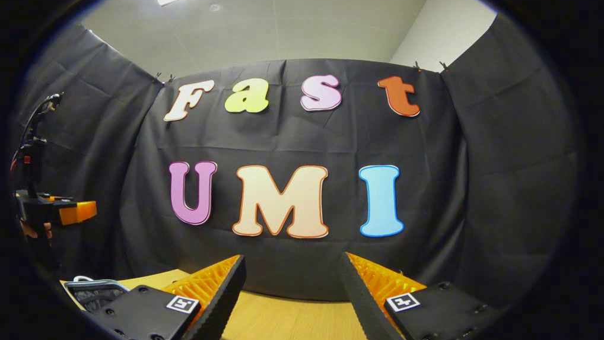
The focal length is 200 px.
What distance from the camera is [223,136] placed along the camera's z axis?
836mm

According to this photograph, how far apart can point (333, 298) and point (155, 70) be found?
12.969 ft

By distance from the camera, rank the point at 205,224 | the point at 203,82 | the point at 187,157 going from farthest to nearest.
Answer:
the point at 203,82 → the point at 187,157 → the point at 205,224

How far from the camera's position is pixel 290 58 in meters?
2.186

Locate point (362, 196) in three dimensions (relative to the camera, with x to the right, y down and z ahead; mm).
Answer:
(238, 117, 709)

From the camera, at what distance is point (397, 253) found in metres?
0.616

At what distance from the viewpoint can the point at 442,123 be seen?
2.426 ft

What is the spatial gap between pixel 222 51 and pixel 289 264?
2828mm

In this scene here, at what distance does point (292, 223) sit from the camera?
2.284 feet

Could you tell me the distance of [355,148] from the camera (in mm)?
778

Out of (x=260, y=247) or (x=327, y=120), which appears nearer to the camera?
(x=260, y=247)

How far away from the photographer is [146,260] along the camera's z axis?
690 mm

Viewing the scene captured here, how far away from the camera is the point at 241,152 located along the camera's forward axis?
79.9 cm

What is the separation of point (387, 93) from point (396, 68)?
273 mm

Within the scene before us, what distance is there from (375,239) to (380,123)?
0.565 metres

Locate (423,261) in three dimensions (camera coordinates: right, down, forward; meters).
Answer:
(0.538, 0.447, 0.610)

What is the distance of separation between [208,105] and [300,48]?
1.810 meters

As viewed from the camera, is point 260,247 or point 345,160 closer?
point 260,247

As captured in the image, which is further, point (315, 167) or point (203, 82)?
point (203, 82)

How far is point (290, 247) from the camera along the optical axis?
66.7 centimetres

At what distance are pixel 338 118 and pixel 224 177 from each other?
22.88 inches

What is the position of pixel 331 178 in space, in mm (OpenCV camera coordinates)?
(117, 37, 749)

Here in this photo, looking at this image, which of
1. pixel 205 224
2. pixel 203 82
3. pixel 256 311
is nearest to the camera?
pixel 256 311
